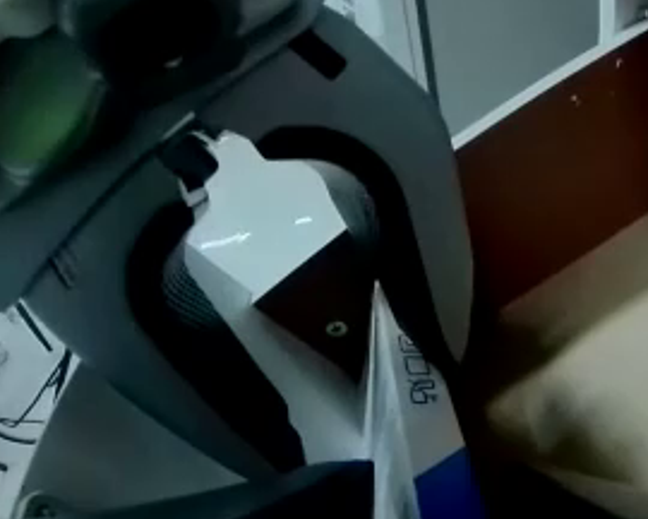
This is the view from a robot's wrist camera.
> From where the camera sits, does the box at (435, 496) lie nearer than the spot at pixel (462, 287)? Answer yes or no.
yes
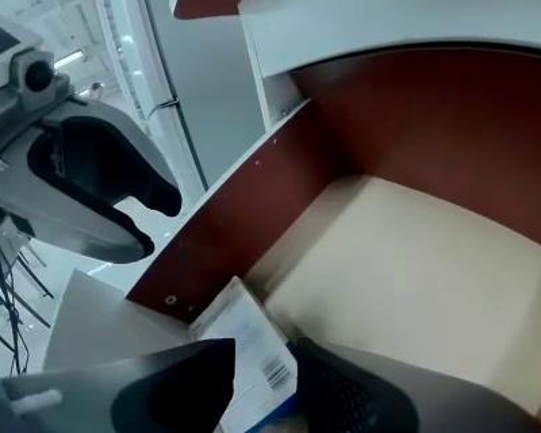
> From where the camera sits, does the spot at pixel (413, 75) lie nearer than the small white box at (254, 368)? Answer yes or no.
yes
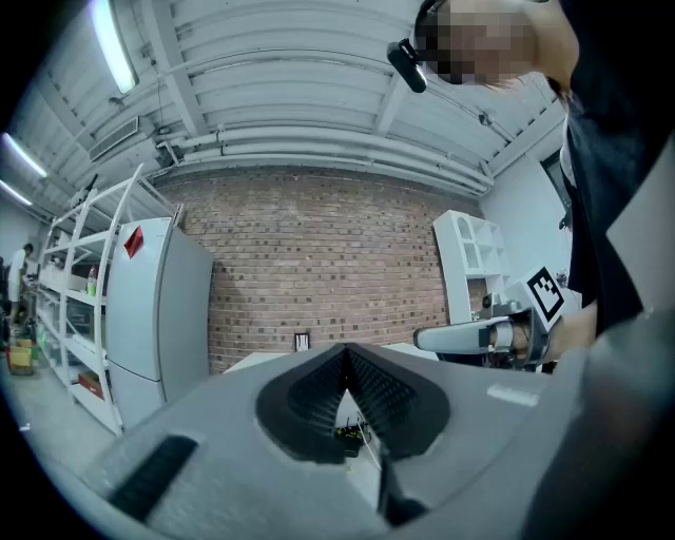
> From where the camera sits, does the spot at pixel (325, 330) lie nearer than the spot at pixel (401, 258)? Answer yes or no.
yes
